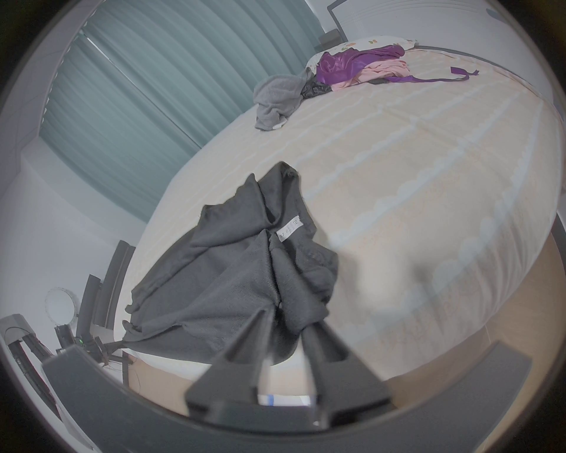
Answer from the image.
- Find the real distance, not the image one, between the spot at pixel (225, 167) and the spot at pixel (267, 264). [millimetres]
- About 385 millimetres.
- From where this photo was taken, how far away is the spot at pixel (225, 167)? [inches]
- About 16.4 inches.
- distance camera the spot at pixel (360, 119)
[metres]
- About 0.208 metres.
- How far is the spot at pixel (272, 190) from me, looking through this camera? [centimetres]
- About 20.3 centimetres.
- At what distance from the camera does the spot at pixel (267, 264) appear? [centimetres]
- About 13.0 centimetres.
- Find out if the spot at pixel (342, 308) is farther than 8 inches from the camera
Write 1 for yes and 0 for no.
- 0
